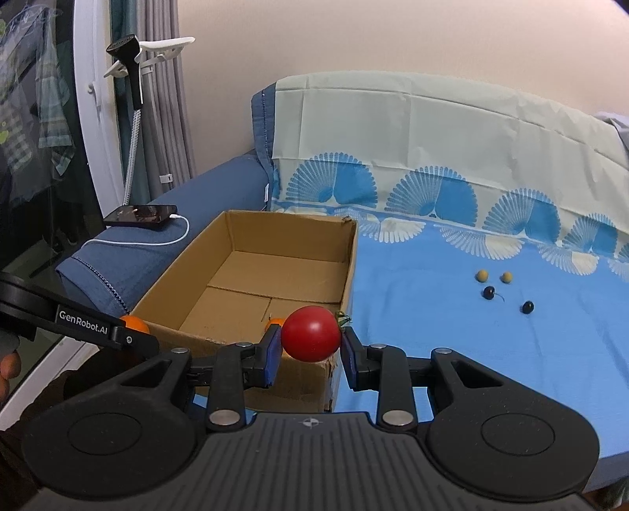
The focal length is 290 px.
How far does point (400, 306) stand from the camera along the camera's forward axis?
54.4 centimetres

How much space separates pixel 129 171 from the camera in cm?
79.4

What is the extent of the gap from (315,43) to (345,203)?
57.6 centimetres

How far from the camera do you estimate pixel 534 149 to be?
2.038 feet

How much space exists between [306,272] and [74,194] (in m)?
1.482

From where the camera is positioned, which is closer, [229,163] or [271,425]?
[271,425]

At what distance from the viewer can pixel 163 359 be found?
8.4 centimetres

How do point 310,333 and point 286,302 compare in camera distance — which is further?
point 286,302

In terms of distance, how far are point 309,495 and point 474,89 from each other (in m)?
0.910

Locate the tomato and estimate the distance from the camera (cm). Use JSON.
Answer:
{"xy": [311, 333], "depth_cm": 13.1}

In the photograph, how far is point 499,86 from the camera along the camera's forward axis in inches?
23.79

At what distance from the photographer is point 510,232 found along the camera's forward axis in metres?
0.733

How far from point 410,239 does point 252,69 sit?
0.825 metres

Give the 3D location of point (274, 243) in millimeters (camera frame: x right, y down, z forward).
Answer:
(-82, -43, 630)

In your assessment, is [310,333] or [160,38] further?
[160,38]

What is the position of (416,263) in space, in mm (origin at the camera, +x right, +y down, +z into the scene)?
(241, 1, 652)

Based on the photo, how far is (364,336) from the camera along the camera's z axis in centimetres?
48.5

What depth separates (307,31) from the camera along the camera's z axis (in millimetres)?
773
